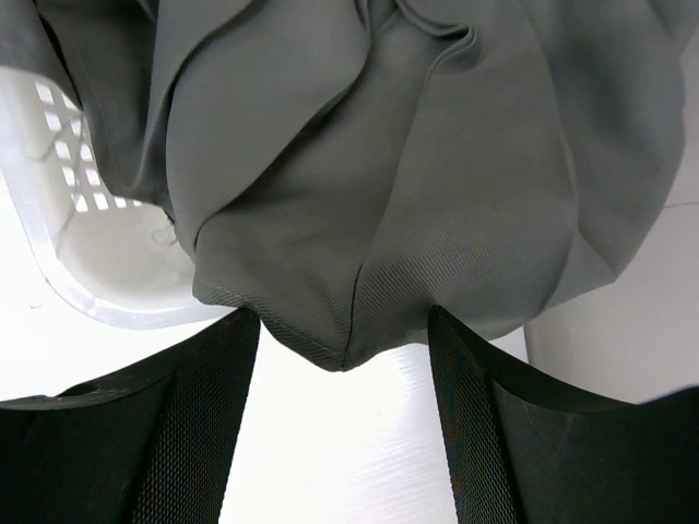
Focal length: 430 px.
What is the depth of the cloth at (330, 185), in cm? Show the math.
Real span ~ 23.3 cm
Opposite edges: (107, 185), (671, 185)
Apparent span = 671 - 107 = 564 px
Distance = focal length * real span / apparent span = 430 * 23.3 / 564 = 17.8 cm
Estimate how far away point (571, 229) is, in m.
0.146
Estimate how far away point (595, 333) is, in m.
0.299
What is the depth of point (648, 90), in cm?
17.3
